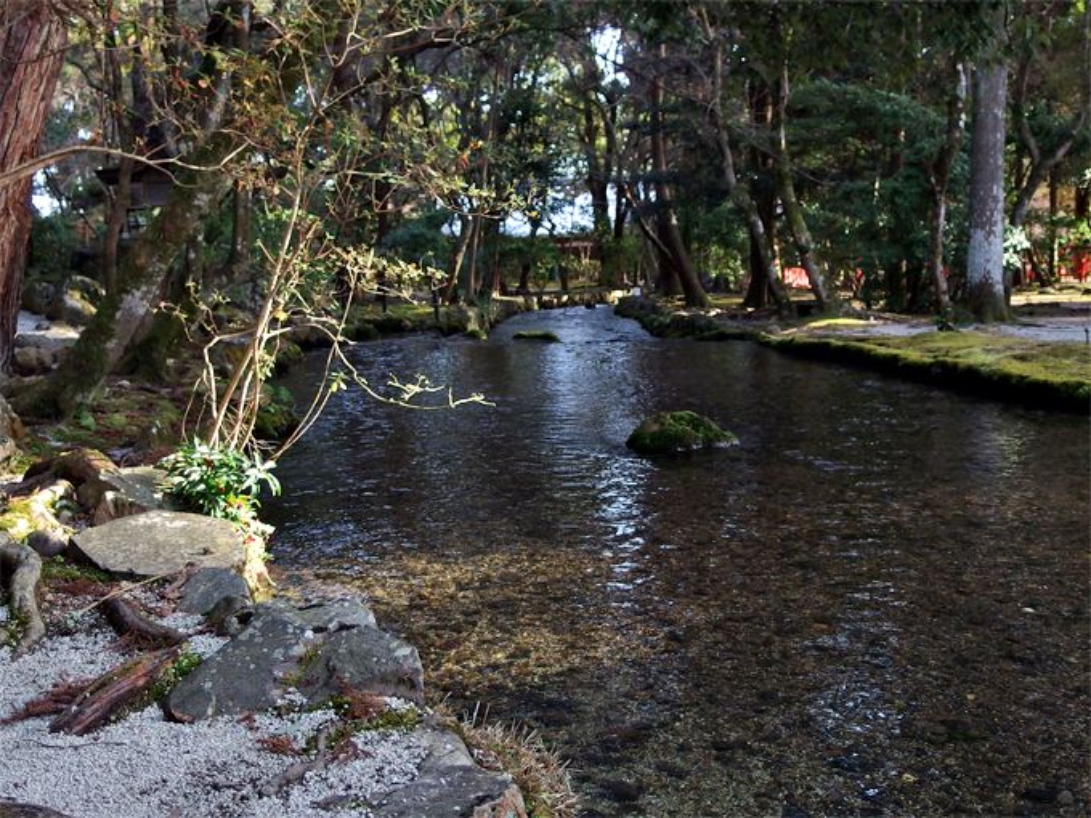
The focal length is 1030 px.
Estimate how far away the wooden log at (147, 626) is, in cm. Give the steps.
Opposite edges: (103, 601), (177, 645)
Actual size ≈ 40.5 cm
Size in the image = √((177 − 103)² + (645 − 601)²) = 86 px
Depth = focal length × actual size / size in the image = 1030 × 40.5 / 86 = 485.1 cm
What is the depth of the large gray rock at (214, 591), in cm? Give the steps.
Opposite edges: (177, 605), (248, 588)
Actual size ≈ 37.8 cm
Size in the image = √((248 − 177)² + (605 − 588)²) = 73 px
Depth = focal length × actual size / size in the image = 1030 × 37.8 / 73 = 533.3 cm
